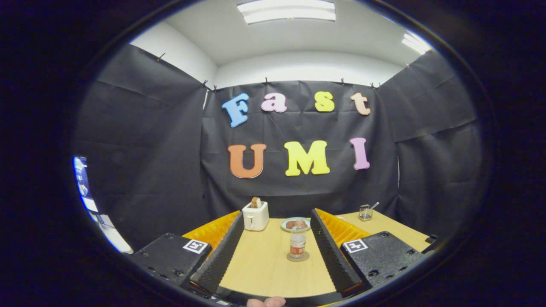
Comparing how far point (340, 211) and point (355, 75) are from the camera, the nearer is point (340, 211).
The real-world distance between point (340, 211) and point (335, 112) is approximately 99.8 cm.
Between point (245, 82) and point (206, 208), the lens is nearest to point (206, 208).
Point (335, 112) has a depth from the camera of 113.5 cm.
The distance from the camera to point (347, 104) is 113.2 cm.
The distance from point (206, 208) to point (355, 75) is 256.0 cm.
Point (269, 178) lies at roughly 105.0 cm from the camera.
